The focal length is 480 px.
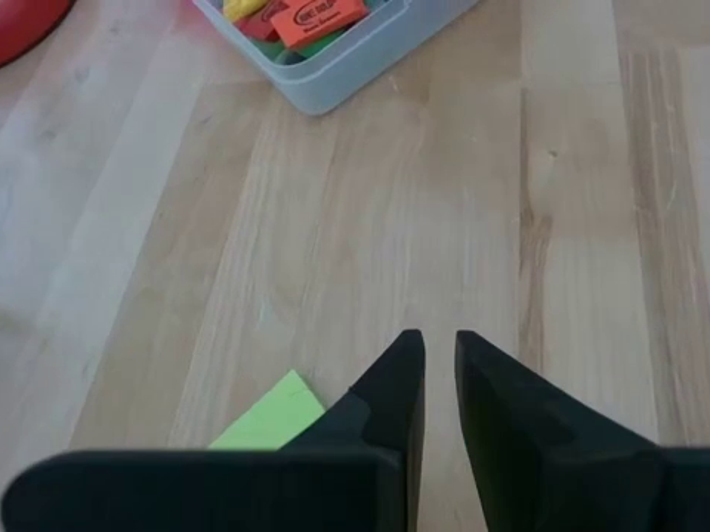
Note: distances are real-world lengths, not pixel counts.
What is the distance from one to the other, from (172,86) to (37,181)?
9.7cm

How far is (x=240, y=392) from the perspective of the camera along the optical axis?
203mm

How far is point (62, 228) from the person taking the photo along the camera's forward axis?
0.275 meters

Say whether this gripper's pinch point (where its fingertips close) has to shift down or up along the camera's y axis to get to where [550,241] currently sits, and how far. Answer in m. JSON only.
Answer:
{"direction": "up", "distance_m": 0.030}

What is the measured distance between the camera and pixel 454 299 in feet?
0.639

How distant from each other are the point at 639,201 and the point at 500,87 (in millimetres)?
91

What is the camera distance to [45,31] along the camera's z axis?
1.200ft

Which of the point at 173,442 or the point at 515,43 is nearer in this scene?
the point at 173,442

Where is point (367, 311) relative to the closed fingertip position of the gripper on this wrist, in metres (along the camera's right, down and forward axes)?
(-0.014, -0.001, 0.095)

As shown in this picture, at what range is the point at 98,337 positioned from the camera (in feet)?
0.771

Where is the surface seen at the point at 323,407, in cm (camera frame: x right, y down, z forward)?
(-1.2, 5.4, 18.5)

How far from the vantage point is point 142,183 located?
274 mm

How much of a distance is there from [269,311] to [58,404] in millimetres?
104

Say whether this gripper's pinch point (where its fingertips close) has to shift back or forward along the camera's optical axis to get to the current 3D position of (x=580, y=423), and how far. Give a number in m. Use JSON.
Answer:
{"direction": "back", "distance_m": 0.046}

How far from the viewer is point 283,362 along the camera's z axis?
204 mm

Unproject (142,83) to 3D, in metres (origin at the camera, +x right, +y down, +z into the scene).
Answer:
(-0.134, -0.116, 0.316)

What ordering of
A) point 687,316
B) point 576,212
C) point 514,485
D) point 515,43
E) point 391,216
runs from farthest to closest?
point 515,43, point 391,216, point 576,212, point 687,316, point 514,485

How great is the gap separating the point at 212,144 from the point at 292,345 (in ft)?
0.436

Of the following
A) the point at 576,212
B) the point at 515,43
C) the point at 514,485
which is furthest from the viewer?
the point at 515,43

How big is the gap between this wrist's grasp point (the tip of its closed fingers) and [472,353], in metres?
0.018

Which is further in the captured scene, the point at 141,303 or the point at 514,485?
the point at 141,303

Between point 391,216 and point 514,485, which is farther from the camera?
point 391,216

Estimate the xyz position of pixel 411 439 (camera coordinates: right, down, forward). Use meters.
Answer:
(0.008, 0.025, 0.068)

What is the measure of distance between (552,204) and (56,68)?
0.343 metres

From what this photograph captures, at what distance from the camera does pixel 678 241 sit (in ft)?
0.588

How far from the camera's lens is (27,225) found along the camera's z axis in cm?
28.4

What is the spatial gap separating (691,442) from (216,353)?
185mm
